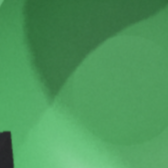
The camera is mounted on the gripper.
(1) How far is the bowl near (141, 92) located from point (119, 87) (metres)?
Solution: Approximately 0.013 m.
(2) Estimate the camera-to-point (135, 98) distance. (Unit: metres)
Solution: Approximately 0.264 m.
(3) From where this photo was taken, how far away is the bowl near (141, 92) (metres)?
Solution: Approximately 0.264 m.
